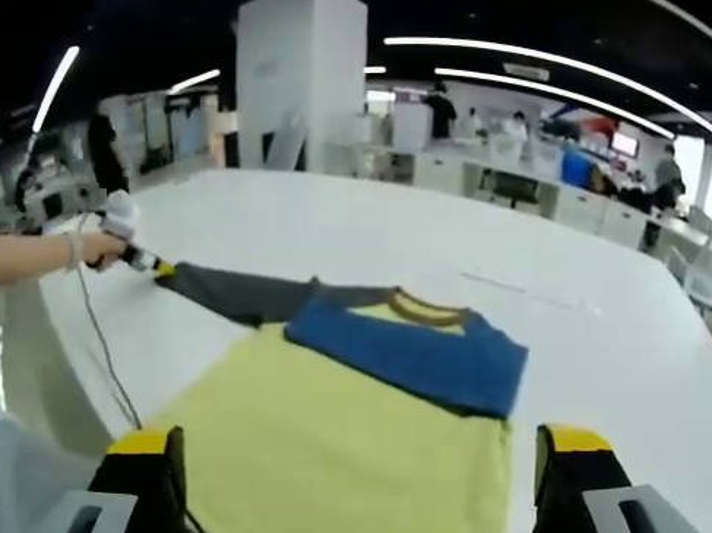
Compared with the dark grey sleeve @ column 234, row 291, the white column @ column 298, row 73 is farther from the lens by 198.7 cm.
Relative to the camera, the blue yoke @ column 408, row 355 sits at a depth of 37.1 cm.
As far as I can tell, the point at column 522, row 530 is 16.5 cm from the camera.
The white table @ column 598, row 338 sits deeper in the scene than the point at column 350, row 520, by 20.7 cm.
